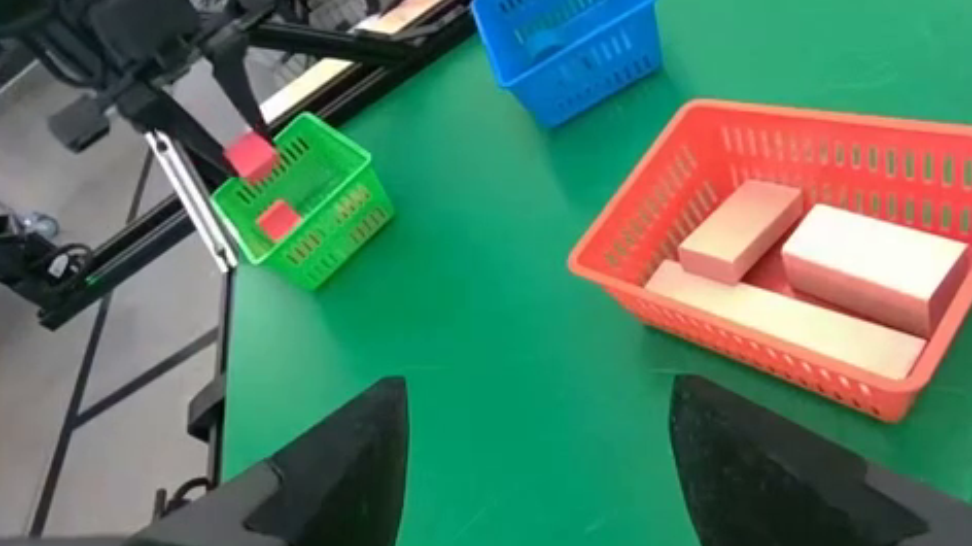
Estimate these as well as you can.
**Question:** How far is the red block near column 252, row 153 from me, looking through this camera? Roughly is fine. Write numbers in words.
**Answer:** forty-eight centimetres

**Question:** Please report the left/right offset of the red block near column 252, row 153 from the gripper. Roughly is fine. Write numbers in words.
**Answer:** seventeen centimetres to the left

